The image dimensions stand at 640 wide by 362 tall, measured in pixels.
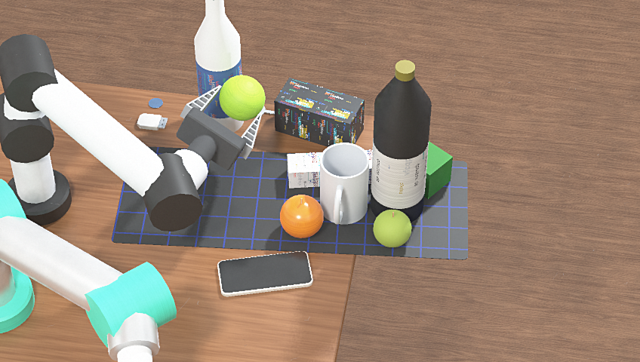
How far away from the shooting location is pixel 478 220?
11.285 feet

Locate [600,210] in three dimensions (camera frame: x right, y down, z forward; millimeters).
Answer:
(665, 69, 3463)

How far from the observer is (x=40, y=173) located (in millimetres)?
2335

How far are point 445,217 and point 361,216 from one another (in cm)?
13.8

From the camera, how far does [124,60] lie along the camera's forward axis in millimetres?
3817

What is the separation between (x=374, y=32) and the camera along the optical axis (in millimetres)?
3895

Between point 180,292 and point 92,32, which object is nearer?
point 180,292

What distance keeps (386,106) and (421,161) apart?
12.8 cm

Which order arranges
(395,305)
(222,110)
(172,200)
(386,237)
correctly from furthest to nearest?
1. (395,305)
2. (222,110)
3. (386,237)
4. (172,200)

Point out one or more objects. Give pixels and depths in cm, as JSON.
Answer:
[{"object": "mug", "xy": [344, 182], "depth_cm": 231.9}, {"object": "bottle", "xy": [400, 144], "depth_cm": 225.4}]

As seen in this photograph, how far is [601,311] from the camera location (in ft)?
10.682

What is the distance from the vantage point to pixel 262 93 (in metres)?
2.391

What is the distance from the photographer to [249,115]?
2386 millimetres

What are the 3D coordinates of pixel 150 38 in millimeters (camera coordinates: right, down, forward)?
(-450, -380, 3877)

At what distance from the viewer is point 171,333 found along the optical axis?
2.242 metres

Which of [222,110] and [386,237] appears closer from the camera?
[386,237]

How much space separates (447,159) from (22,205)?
70.0cm

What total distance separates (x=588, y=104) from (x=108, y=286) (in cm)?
199.4
